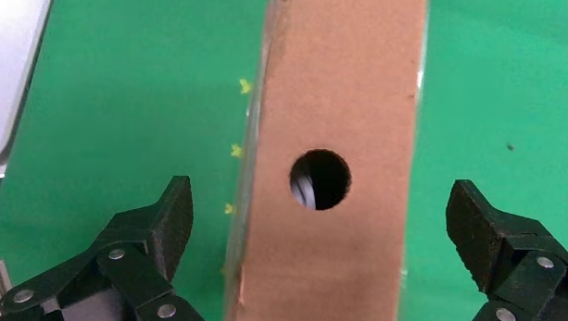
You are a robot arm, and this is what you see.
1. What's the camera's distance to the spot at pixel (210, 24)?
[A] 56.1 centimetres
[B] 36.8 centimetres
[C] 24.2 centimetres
[B]
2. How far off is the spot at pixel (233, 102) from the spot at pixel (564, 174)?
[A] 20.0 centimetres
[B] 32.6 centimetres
[B]
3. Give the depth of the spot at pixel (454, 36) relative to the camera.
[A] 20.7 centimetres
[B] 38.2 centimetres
[B]
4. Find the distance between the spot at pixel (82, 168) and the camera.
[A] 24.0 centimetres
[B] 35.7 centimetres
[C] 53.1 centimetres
[B]
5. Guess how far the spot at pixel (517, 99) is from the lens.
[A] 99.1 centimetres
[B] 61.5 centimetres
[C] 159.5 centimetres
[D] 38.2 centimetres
[D]
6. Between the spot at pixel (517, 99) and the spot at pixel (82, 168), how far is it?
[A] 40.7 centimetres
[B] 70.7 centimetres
[A]
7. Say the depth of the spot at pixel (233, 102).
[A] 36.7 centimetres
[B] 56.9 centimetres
[A]
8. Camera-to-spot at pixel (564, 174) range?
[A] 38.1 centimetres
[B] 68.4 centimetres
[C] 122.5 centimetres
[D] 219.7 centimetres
[A]
